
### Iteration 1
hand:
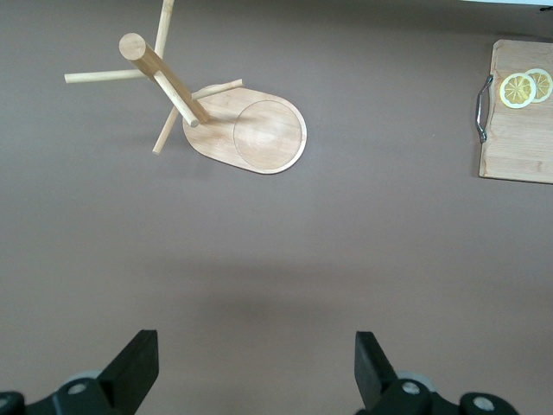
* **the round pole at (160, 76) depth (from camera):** 334 mm

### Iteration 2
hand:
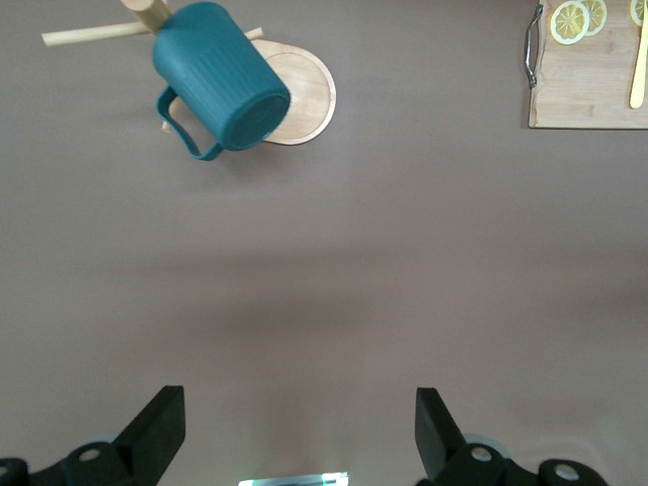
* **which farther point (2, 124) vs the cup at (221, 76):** Point (2, 124)
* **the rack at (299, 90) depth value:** 566 mm

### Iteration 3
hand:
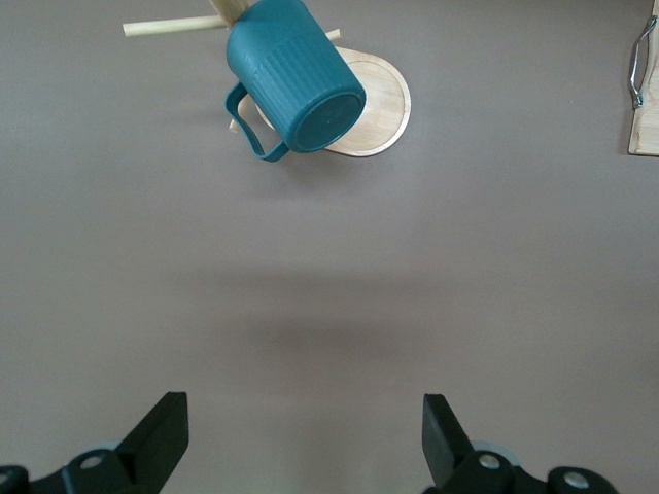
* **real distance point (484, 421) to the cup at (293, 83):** 581 mm
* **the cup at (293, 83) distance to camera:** 292 mm
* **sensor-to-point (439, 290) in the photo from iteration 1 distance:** 606 mm
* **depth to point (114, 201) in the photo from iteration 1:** 593 mm
